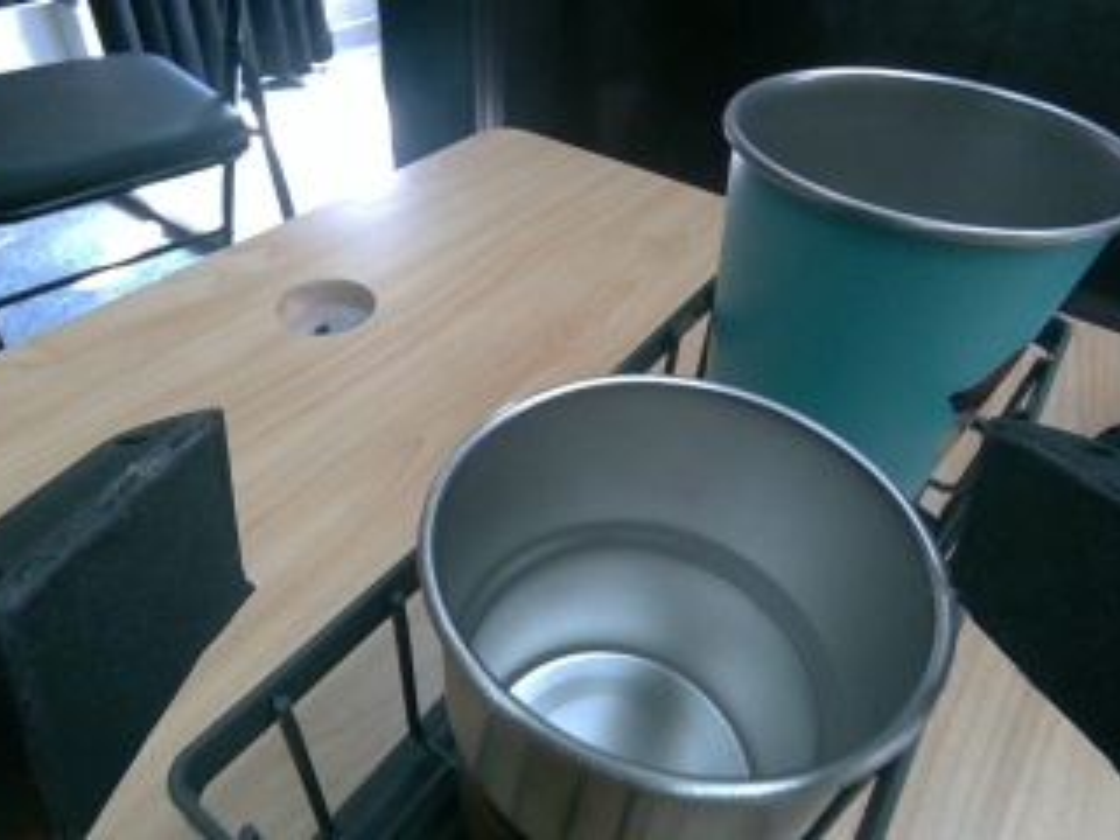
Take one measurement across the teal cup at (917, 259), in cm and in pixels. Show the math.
Real size: about 7.1 cm
Endpoints: (733, 149), (1036, 330)
Apparent size = sqrt((1036 - 733)^2 + (330 - 149)^2) = 353 px
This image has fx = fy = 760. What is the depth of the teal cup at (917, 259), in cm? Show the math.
Distance from the camera = focal length * real size / apparent size = 760 * 7.1 / 353 = 15.3 cm
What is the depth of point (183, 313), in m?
0.38
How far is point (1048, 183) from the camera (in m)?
0.17
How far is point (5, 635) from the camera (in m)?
0.06
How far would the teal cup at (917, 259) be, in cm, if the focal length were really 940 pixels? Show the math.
Distance from the camera = focal length * real size / apparent size = 940 * 7.1 / 353 = 18.9 cm
